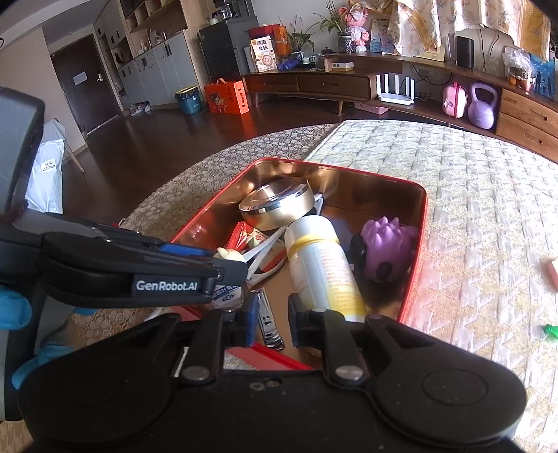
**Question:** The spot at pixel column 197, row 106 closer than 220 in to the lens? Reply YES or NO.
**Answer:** YES

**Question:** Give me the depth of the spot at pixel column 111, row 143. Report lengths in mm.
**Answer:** 2744 mm, roughly.

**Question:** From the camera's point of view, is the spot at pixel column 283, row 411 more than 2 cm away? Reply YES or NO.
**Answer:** YES

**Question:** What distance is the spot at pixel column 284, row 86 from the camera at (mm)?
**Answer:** It's about 1803 mm away.

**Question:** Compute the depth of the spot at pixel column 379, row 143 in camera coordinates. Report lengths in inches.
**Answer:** About 15.3 in from the camera.

